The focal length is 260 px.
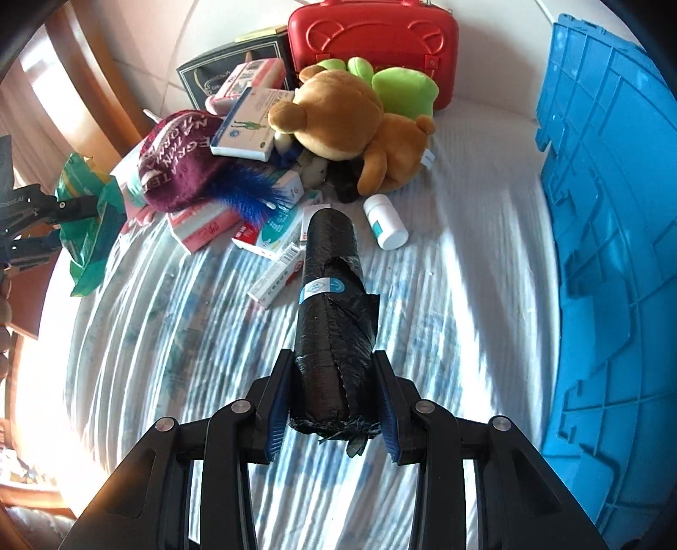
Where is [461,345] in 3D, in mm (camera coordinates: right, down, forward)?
(129, 66, 233)

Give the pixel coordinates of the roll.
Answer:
(332,313)

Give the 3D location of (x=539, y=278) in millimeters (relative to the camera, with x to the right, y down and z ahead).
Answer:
(244, -2, 236)

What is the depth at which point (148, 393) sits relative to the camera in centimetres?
26.6

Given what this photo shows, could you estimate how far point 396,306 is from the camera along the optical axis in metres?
0.262

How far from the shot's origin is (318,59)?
307mm

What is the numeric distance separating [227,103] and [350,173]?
21.4 cm

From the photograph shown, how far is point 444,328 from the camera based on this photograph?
243 mm

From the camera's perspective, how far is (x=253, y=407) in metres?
0.073

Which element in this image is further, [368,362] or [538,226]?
[538,226]

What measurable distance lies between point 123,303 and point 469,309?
486 millimetres

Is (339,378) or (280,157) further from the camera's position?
(280,157)

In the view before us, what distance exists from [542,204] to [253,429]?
0.415 meters

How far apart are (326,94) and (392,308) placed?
227 mm

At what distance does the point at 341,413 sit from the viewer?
8.4 centimetres

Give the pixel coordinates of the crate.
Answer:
(613, 253)

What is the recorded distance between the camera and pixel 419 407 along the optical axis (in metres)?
0.072

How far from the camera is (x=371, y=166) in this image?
0.264m

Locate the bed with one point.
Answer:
[169, 338]

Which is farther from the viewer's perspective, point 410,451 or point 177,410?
point 177,410
